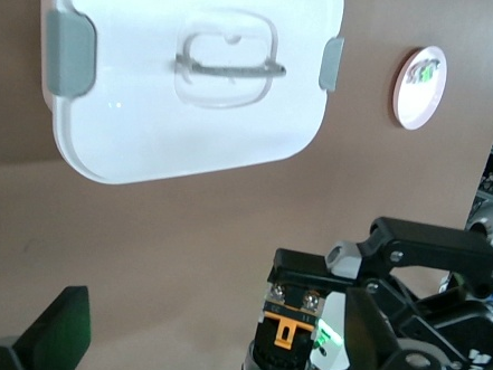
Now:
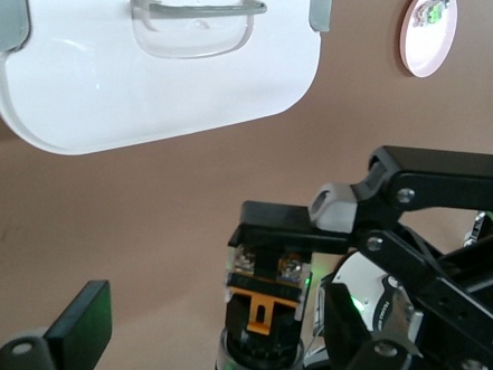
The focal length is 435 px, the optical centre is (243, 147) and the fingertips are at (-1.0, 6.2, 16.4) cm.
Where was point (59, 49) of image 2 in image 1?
[114, 96]
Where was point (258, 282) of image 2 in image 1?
[287, 309]
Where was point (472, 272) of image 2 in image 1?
[439, 313]
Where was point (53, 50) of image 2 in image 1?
[109, 97]
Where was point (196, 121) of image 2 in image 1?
[216, 161]
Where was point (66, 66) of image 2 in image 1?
[118, 110]
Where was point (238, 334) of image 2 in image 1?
[265, 347]
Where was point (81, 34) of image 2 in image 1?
[133, 84]
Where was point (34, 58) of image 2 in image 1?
[94, 103]
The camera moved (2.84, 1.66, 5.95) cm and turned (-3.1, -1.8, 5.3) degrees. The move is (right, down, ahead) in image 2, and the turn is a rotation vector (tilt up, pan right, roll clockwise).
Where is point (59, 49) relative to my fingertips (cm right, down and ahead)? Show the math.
In image 1: (114, 96)
Lens distortion: small
Without the rotation = (114, 96) rotated by (3.1, 1.8, -5.3) degrees = (123, 84)
Disparity in x = 123 - 59 = 64 px
Pixels from centre = 123 - 243 = -120 px
Depth = (focal length · move right - pixels from centre · move ahead) / disparity = (435 · 2.84 - (-120) · 5.95) / 64 = (1235.4 - (-714)) / 64 = 1949.4 / 64 = 30.5 cm
Right of the camera = (x - centre x) · depth / focal length = (59 - 243) · 30.5 / 435 = -12.9 cm
Down from the camera = (y - centre y) · depth / focal length = (49 - 147) · 30.5 / 435 = -6.9 cm
From the fingertips = (right, down, depth) - fingertips = (-12.9, -6.9, 30.5) - (-1.0, 6.2, 16.4) = (-11.9, -13.1, 14.1) cm
Would the fingertips close on that exact spot? no
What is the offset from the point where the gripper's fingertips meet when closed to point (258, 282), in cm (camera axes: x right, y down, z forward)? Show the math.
In image 1: (287, 309)
Lens distortion: small
Without the rotation = (287, 309) rotated by (3.1, 1.8, -5.3) degrees = (313, 278)
Disparity in x = 313 - 258 = 55 px
Pixels from centre = 313 - 243 = 70 px
Depth = (focal length · move right - pixels from centre · move ahead) / disparity = (435 · 2.84 - 70 · 5.95) / 55 = (1235.4 - 416.5) / 55 = 818.9 / 55 = 14.9 cm
Right of the camera = (x - centre x) · depth / focal length = (258 - 243) · 14.9 / 435 = 0.5 cm
Down from the camera = (y - centre y) · depth / focal length = (282 - 147) · 14.9 / 435 = 4.6 cm
From the fingertips = (right, down, depth) - fingertips = (0.5, 4.6, 14.9) - (-1.0, 6.2, 16.4) = (1.5, -1.6, -1.5) cm
Would the fingertips close on that exact spot? maybe
